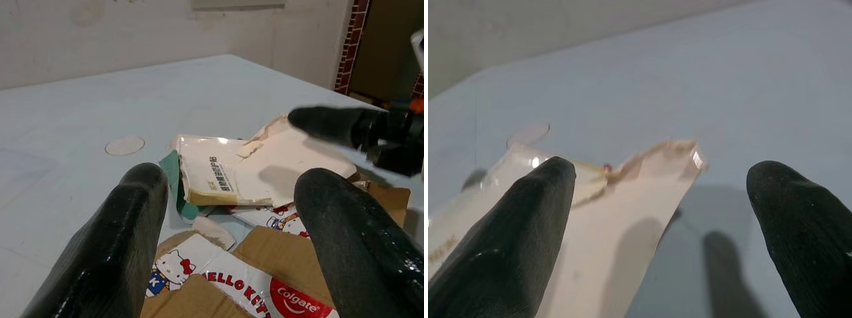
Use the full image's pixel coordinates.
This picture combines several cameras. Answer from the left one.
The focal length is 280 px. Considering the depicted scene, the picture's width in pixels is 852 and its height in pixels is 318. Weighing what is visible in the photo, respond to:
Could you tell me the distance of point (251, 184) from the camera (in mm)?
269

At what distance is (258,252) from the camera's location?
200 millimetres

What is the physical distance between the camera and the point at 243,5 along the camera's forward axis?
0.81m

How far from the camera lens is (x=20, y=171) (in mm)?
311

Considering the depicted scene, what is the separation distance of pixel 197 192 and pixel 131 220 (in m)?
0.17

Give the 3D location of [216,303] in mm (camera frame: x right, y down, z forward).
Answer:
(3, 86, 166)

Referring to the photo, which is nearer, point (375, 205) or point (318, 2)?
point (375, 205)

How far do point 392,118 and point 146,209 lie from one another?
7.81 inches

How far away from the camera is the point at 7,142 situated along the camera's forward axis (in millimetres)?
376

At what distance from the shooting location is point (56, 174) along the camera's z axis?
0.30 meters

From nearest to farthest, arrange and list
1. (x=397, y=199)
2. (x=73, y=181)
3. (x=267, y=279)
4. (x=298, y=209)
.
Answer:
(x=298, y=209), (x=267, y=279), (x=397, y=199), (x=73, y=181)

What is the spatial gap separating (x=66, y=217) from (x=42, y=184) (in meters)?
0.07

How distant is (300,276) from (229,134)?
231mm

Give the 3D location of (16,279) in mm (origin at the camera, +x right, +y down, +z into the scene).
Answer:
(-135, 83, 191)

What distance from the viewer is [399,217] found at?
0.21 metres

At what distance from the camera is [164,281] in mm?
182
